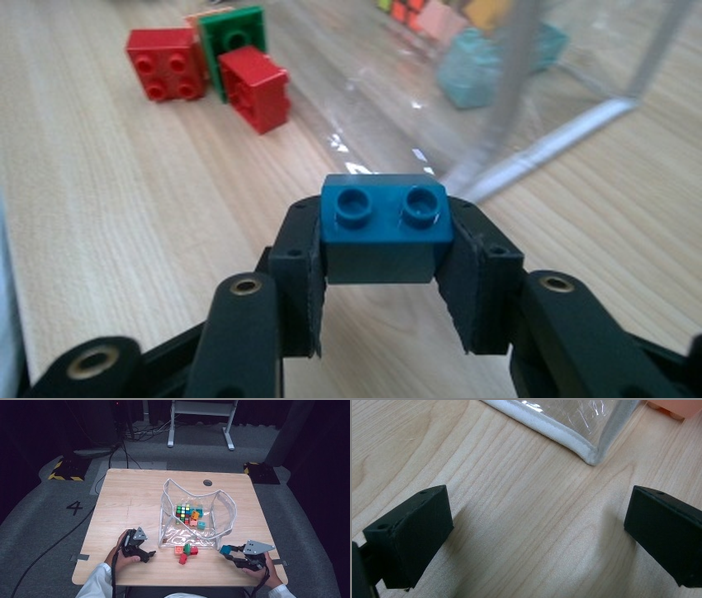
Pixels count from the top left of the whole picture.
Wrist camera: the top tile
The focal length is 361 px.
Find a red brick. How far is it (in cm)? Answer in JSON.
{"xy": [166, 63], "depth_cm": 18.7}
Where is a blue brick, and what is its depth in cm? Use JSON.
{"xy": [386, 226], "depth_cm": 8.5}
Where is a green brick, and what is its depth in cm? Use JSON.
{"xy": [235, 39], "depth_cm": 18.7}
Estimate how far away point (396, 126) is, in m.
0.206
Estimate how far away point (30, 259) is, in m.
0.144
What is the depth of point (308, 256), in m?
0.071
